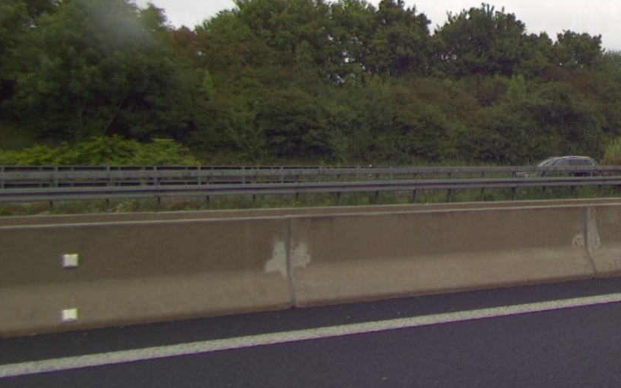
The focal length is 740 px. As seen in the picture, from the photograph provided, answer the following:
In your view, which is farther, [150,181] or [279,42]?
[279,42]

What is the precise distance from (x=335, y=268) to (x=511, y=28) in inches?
2128

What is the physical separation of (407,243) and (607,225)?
2.67 meters

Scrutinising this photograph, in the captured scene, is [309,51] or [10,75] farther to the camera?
[309,51]

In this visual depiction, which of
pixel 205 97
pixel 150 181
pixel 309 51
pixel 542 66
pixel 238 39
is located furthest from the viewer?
pixel 542 66

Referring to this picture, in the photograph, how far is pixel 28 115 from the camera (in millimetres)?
43108

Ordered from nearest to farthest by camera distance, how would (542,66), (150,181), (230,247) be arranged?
(230,247)
(150,181)
(542,66)

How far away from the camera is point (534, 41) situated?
210ft

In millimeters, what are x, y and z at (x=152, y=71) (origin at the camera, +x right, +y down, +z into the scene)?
(-8182, -6385, 42482)

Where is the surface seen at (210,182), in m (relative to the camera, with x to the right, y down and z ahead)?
(-2.75, -0.36, 22.66)

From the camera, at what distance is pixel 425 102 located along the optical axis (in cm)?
4847

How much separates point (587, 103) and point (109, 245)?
49.8 m

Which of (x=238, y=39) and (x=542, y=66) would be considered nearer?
(x=238, y=39)

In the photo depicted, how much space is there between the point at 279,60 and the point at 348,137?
8.25 meters

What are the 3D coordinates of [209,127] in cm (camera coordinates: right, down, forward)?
(-552, -368, 4465)

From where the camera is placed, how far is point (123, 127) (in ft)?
147

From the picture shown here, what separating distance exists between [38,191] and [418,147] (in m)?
31.1

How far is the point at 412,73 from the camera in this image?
53.2m

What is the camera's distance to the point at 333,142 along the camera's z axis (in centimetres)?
4620

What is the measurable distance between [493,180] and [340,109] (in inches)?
876

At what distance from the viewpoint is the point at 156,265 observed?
22.4 feet

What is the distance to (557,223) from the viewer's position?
26.8 feet

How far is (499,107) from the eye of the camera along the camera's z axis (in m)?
50.0
